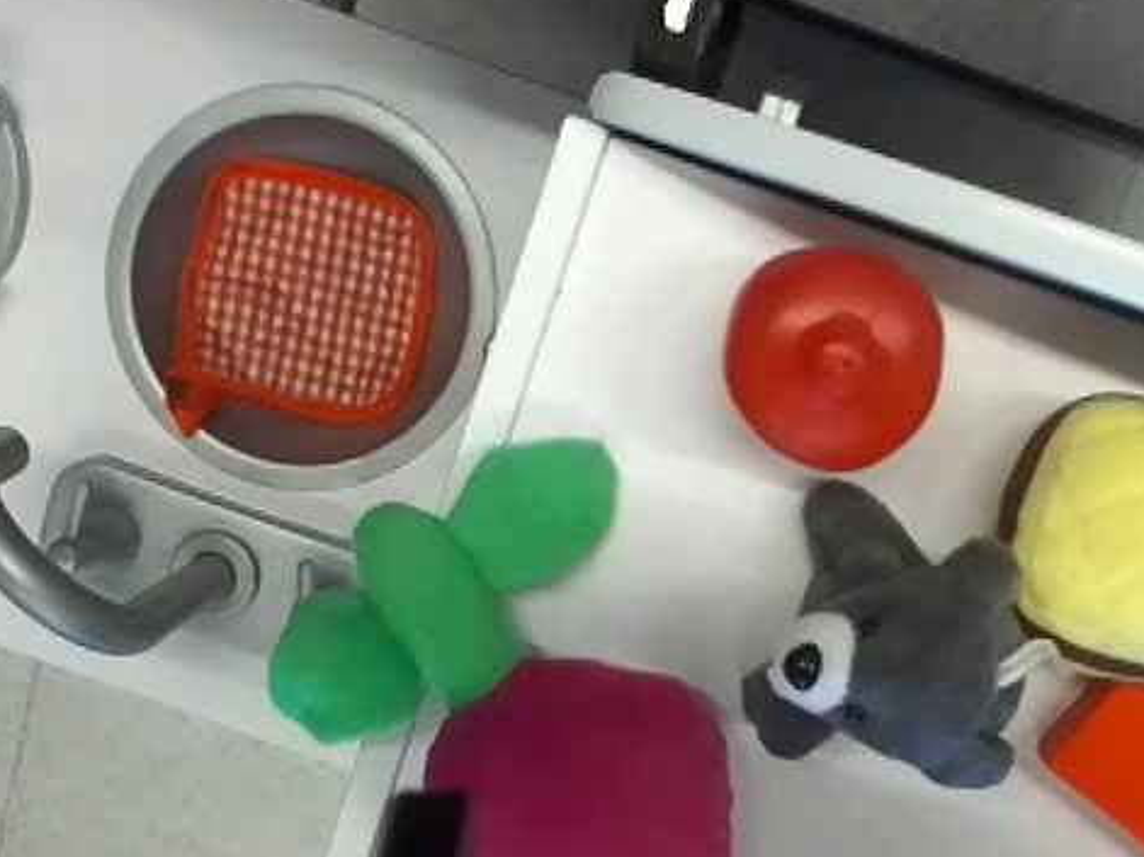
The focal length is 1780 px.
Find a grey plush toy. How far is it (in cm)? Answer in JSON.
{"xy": [892, 671], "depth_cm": 31.4}
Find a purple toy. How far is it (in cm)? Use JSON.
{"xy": [579, 756], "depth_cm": 33.8}
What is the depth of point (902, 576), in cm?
32.2
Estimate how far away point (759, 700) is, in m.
0.36
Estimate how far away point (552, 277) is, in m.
0.35
